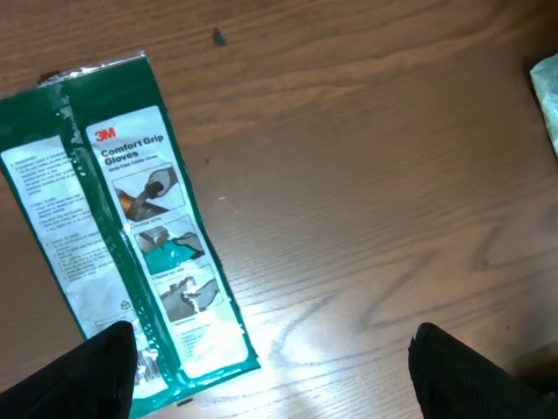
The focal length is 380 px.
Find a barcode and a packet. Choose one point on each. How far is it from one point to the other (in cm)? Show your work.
Barcode: pixel (148, 371), depth: about 33.9 cm
Packet: pixel (80, 137), depth: about 30.3 cm
Gap across the image: about 20.8 cm
Depth gap = 33.9 - 30.3 = 3.6 cm
Total distance = sqrt(gap across the image^2 + depth gap^2) = sqrt(20.8^2 + 3.6^2) = 21.1 cm
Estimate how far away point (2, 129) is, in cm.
29.8
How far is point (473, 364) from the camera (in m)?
0.070
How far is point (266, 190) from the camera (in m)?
0.348
